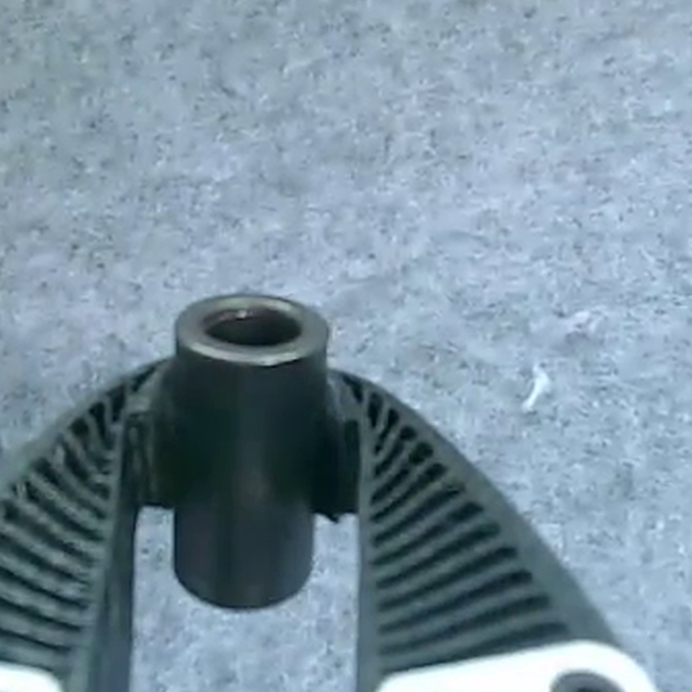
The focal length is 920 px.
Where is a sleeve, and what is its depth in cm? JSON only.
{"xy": [245, 491], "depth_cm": 11.0}
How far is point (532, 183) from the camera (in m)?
0.245
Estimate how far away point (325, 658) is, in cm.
20.1
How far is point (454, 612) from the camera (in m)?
0.083
